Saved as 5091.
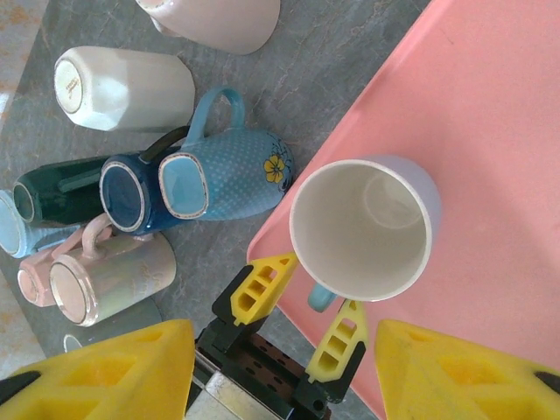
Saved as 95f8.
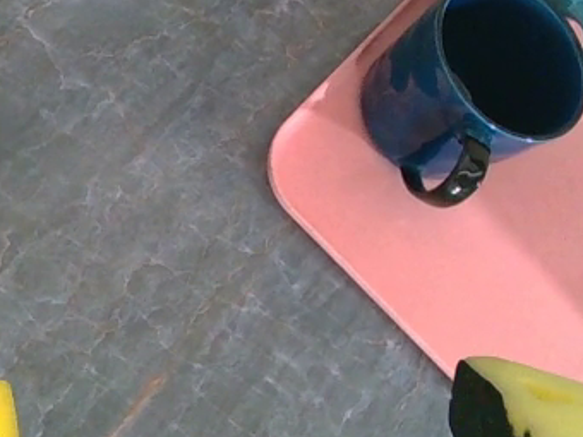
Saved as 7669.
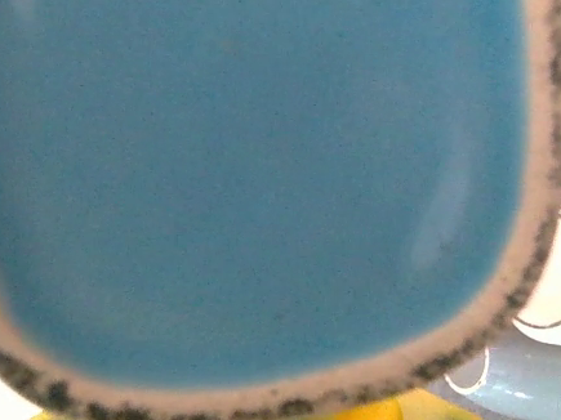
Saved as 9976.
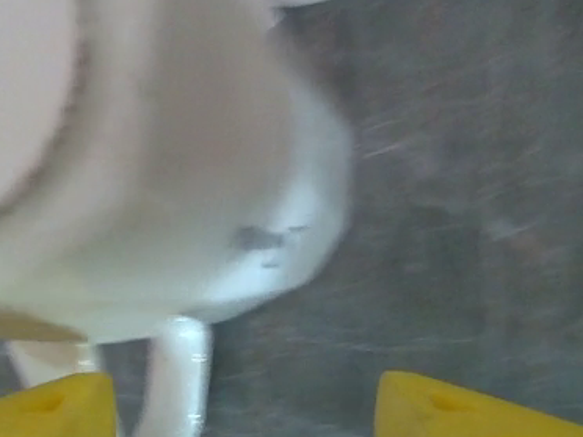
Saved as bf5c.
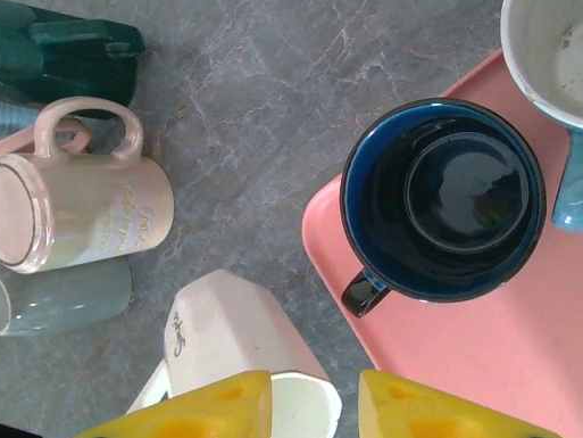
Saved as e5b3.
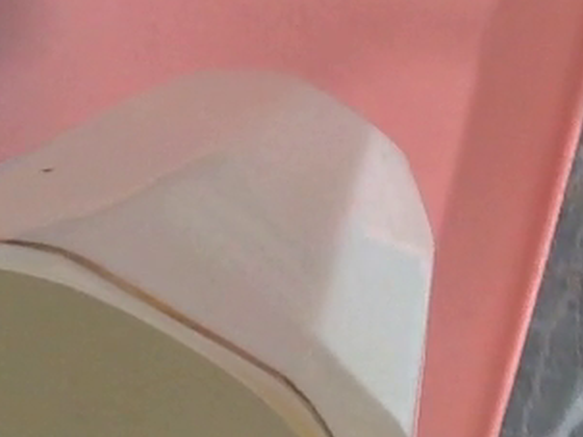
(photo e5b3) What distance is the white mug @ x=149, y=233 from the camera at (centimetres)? 8.0 centimeters
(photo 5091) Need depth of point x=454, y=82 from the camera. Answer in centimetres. 24.1 centimeters
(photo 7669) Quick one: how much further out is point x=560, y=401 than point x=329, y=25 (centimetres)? 32.3 centimeters
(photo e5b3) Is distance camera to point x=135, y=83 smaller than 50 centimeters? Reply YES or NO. YES
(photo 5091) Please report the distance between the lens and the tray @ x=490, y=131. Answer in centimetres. 23.7 centimeters
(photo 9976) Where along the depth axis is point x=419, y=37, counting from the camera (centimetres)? 17.1 centimeters
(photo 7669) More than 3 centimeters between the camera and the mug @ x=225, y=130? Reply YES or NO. YES
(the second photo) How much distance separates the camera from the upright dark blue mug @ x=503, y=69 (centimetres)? 38.7 centimeters
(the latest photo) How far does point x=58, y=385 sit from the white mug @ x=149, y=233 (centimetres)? 6.0 centimeters
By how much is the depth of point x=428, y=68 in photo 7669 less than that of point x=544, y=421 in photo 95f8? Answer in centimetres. 2.4 centimeters
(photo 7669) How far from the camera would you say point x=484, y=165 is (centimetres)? 5.3 centimeters
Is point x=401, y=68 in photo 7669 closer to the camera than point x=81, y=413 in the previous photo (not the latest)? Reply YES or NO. YES
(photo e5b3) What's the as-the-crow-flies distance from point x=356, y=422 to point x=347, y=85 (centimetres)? 15.8 centimeters
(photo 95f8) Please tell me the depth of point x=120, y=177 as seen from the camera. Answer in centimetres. 33.0 centimeters
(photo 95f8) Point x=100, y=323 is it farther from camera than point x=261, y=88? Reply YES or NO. NO
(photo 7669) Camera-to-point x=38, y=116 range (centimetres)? 4.9 centimeters
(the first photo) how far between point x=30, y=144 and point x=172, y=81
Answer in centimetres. 39.8 centimeters
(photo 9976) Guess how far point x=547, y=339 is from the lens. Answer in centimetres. 16.1 centimeters
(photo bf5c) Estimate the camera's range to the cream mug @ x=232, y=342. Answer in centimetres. 22.1 centimeters
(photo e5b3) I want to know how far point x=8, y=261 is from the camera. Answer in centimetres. 7.3 centimeters
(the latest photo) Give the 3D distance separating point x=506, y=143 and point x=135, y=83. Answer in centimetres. 11.6 centimeters
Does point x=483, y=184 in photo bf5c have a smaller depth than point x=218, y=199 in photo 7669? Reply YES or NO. NO
